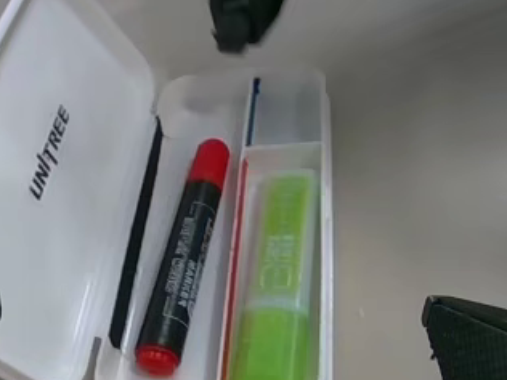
need distance the red cap at column 209, row 167 to the marker at column 174, row 297
No need to be exact.
7 centimetres
Out of the green highlighter and the red cap at column 209, row 167, which is closer in?
The green highlighter
Quick one: depth of the marker at column 174, row 297? No need to be exact.
24 centimetres
